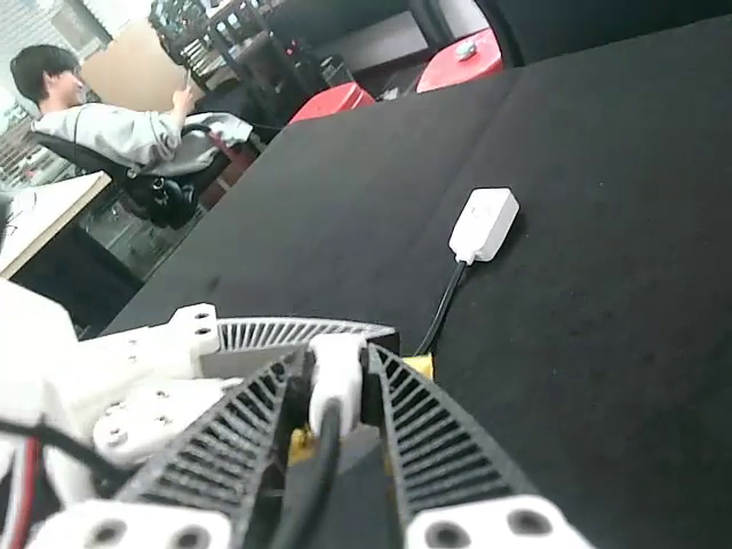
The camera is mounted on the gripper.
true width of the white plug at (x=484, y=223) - 3.5 cm
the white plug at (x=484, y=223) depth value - 33.6 cm
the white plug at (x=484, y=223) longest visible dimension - 5.6 cm
